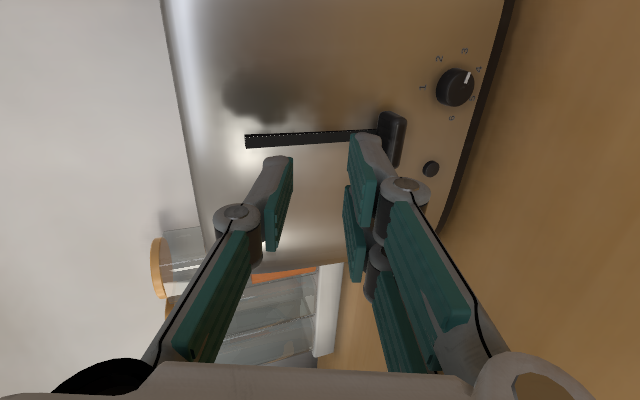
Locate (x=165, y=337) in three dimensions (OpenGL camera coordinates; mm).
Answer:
(-30, -27, -59)

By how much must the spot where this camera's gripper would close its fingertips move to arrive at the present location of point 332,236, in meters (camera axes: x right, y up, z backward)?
(0.011, -0.032, -0.111)

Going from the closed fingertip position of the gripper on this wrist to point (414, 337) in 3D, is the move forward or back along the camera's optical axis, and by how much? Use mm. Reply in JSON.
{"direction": "back", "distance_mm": 54}

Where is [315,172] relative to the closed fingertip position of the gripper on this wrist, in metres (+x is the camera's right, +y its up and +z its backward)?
(-0.002, 0.016, -0.075)

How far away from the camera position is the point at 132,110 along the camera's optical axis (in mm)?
431

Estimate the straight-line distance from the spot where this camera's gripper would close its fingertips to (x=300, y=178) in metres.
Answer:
0.08

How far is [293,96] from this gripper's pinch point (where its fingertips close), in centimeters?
7.5

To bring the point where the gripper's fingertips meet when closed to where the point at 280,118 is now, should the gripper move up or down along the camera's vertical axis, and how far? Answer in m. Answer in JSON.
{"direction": "up", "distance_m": 0.046}

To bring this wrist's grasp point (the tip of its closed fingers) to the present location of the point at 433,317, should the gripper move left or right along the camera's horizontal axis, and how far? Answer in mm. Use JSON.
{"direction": "right", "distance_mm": 22}

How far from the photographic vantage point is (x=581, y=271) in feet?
0.59

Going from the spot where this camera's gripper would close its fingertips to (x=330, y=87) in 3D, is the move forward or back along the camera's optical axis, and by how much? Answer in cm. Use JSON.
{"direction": "forward", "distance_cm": 5.0}

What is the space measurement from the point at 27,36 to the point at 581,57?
1.769ft

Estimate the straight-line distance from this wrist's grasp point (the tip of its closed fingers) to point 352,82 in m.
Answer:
0.09

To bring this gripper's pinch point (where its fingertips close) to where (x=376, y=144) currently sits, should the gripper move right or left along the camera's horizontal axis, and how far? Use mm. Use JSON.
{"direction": "right", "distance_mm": 24}

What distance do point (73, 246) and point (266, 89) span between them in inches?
20.31

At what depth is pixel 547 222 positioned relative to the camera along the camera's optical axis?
197mm

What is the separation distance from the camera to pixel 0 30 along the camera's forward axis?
34.9 centimetres

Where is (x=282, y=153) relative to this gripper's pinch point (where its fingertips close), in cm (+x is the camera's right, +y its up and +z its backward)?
(-2.3, 2.7, -6.2)

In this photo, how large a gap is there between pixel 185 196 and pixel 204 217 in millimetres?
346

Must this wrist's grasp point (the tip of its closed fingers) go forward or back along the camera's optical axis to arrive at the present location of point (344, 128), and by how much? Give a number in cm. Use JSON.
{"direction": "forward", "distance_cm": 6.6}
